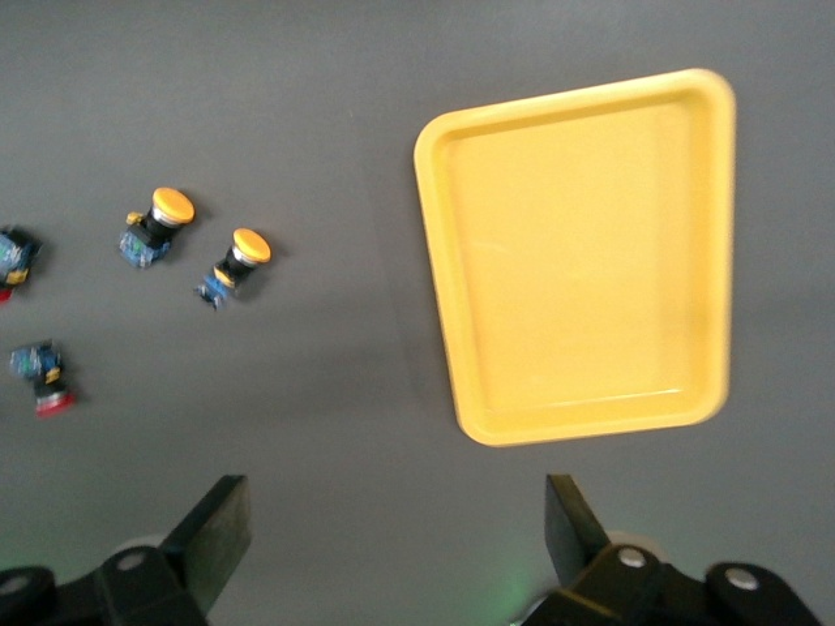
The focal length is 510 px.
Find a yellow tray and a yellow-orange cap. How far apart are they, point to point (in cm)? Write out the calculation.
Yellow tray: pixel (578, 208), depth ≈ 46.9 cm
Yellow-orange cap: pixel (170, 201), depth ≈ 47.4 cm
Difference across the image ≈ 38.4 cm
Depth difference = 47.4 - 46.9 = 0.5 cm
Straight-line distance = sqrt(difference across the image^2 + depth difference^2) = sqrt(38.4^2 + 0.5^2) = 38.4 cm
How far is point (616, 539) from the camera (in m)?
0.600
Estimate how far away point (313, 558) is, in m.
0.648
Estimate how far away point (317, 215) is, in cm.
49.3
